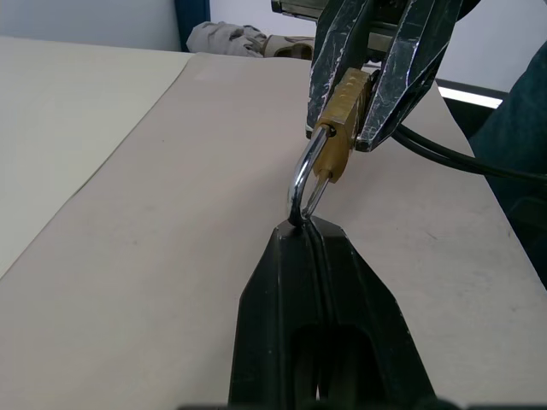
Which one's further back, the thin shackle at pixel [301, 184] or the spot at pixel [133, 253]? The spot at pixel [133, 253] is further away.
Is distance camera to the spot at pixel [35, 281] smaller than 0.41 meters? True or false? True.
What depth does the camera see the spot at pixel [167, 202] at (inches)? Roughly 11.1 inches from the viewpoint.
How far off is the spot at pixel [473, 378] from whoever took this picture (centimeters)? 18.3 centimeters or so.
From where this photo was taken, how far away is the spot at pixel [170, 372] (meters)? It's about 0.177 meters away.
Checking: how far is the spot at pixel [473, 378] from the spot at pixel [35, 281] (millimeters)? It's about 269 millimeters.
